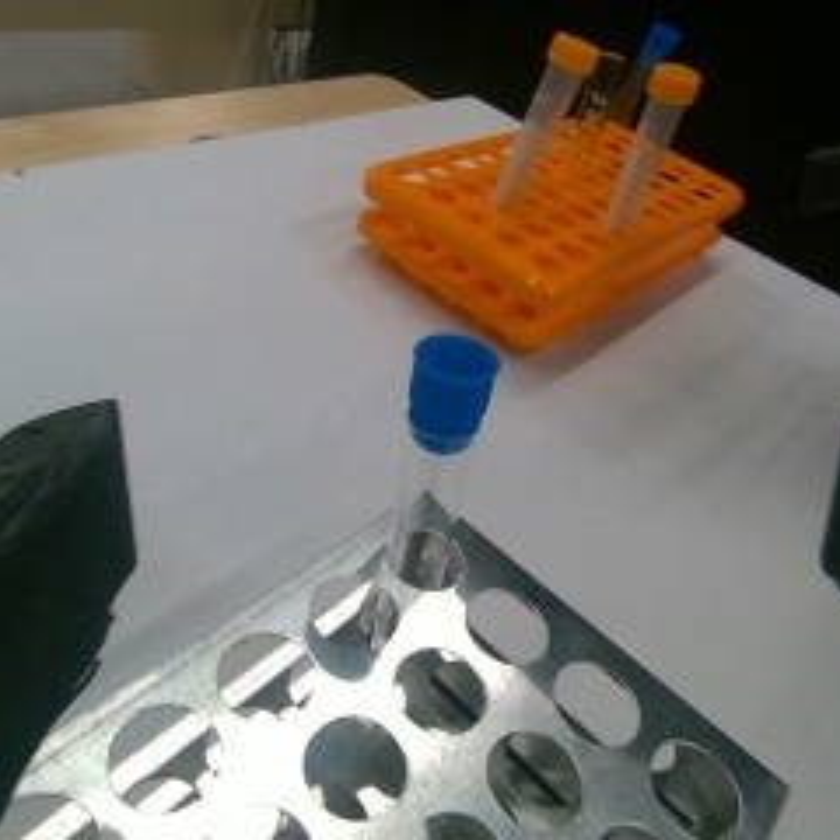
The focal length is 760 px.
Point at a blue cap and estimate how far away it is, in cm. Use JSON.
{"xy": [456, 365], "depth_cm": 14.5}
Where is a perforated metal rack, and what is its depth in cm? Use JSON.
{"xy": [386, 708], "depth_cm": 14.4}
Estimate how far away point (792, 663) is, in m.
0.272
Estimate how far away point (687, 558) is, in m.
0.300
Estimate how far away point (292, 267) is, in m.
0.390
